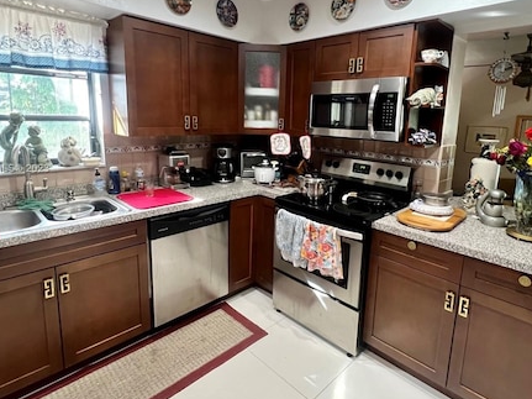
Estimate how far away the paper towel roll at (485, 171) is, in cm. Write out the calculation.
Edge pixels: (485, 158), (485, 189)
True span ~ 21.4 cm
Apparent span = 189 - 158 = 31 px
Focal length ~ 310 px
Distance from the camera = focal length * true span / apparent span = 310 * 21.4 / 31 = 214.0 cm
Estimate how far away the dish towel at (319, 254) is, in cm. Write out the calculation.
Edge pixels: (323, 224), (323, 276)
True span ~ 33.1 cm
Apparent span = 276 - 224 = 52 px
Distance from the camera = focal length * true span / apparent span = 310 * 33.1 / 52 = 197.3 cm
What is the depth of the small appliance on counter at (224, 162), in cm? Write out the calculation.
Edge pixels: (221, 146), (227, 183)
True span ~ 33.0 cm
Apparent span = sqrt((227 - 221)**2 + (183 - 146)**2) = 37 px
Distance from the camera = focal length * true span / apparent span = 310 * 33.0 / 37 = 276.5 cm
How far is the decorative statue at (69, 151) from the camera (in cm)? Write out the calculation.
Edge pixels: (69, 136), (69, 166)
True span ~ 21.3 cm
Apparent span = 166 - 136 = 30 px
Distance from the camera = focal length * true span / apparent span = 310 * 21.3 / 30 = 220.1 cm
